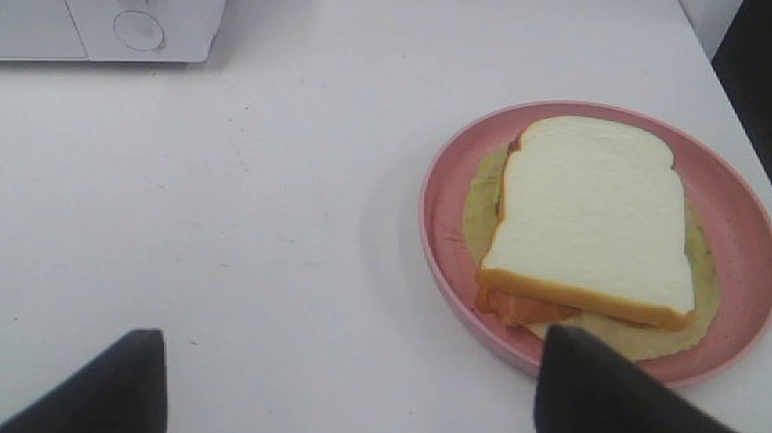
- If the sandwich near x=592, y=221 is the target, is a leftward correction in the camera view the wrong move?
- yes
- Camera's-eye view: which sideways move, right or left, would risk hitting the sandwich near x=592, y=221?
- right
